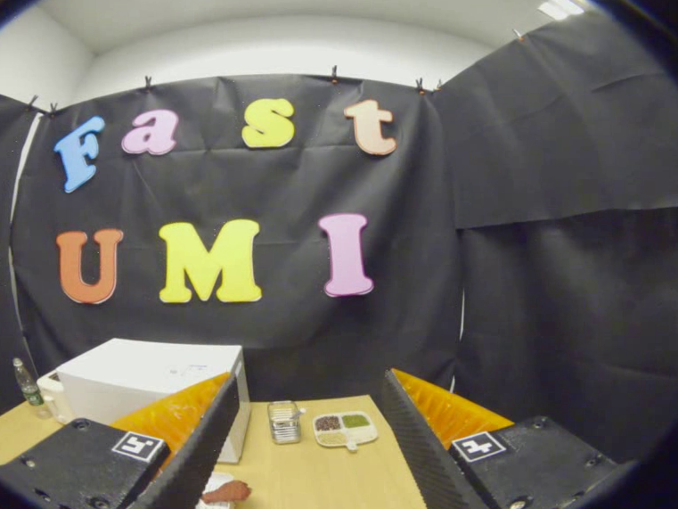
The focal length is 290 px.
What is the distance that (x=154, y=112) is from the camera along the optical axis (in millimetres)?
850

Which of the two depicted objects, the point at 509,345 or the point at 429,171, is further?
the point at 429,171

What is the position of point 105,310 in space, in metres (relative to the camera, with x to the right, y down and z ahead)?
(-0.821, 0.224, 0.740)

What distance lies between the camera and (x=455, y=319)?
38.11 inches

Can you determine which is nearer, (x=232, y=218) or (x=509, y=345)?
(x=509, y=345)

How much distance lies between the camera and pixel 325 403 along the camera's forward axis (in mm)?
792

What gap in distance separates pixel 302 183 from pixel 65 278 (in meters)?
0.99

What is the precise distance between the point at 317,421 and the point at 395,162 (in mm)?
993

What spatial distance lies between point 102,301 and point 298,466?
887 mm

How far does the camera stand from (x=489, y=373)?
0.79m

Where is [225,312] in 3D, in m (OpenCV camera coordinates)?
(-0.375, 0.220, 0.879)

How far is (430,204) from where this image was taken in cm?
99.3

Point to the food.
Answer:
[225, 493]

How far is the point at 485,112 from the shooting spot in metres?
0.77

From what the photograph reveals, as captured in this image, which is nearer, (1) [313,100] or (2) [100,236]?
(2) [100,236]

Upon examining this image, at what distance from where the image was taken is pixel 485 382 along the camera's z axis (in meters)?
0.80

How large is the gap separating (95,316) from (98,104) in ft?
3.55

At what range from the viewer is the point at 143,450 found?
0.168ft
